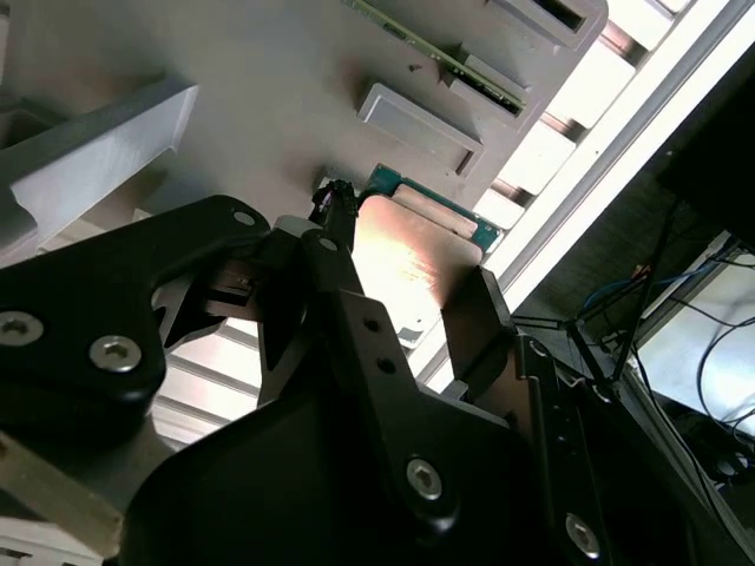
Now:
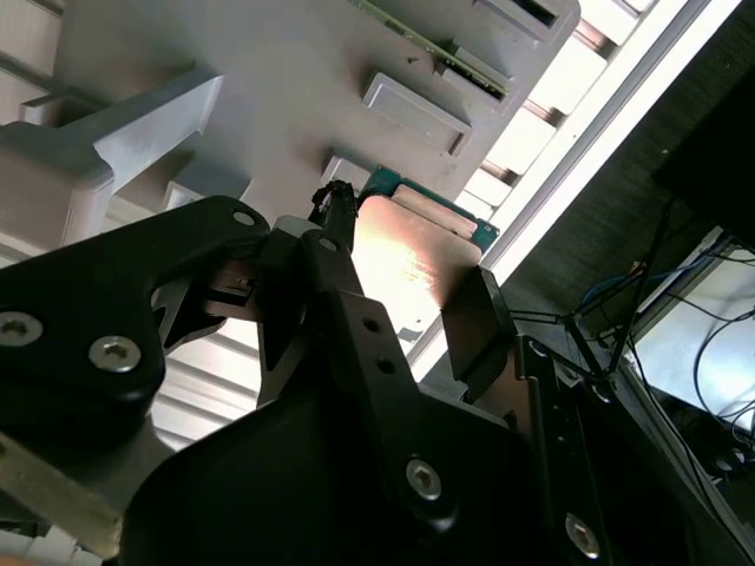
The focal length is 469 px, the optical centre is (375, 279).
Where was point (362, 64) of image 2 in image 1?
[357, 72]
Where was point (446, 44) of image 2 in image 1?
[453, 50]
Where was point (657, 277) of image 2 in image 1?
[662, 282]
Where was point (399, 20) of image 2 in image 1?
[399, 23]
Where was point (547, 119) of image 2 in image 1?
[566, 133]
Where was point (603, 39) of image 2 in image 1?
[631, 43]
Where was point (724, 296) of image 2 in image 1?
[730, 301]
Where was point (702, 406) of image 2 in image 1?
[705, 411]
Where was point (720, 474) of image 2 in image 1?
[722, 479]
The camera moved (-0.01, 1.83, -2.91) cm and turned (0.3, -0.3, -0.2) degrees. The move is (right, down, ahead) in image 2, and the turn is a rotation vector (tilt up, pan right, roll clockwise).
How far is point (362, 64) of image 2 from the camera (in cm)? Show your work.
Match in image 1: (357, 72)
Lens distortion: small
Without the rotation = (357, 72) rotated by (-0.3, 0.3, 0.2) degrees = (360, 75)
Shift in y = 75 - 64 = 11 px
Pixels from centre = 75 - 279 = -204 px
Depth = (focal length * move down - pixels from centre * move ahead) / shift = (469 * 1.83 - (-204) * (-2.91)) / 11 = (858.27 - 593.64) / 11 = 264.63 / 11 = 24.1 cm
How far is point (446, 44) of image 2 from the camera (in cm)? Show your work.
Match in image 1: (453, 50)
Lens distortion: small
Without the rotation = (453, 50) rotated by (-0.3, 0.3, 0.2) degrees = (456, 53)
Shift in x = 456 - 446 = 10 px
Pixels from centre = 456 - 375 = 81 px
Depth = (focal length * move right - pixels from centre * move ahead) / shift = (469 * (-0.01) - 81 * (-2.91)) / 10 = (-4.69 - (-235.71)) / 10 = 231.02 / 10 = 23.1 cm
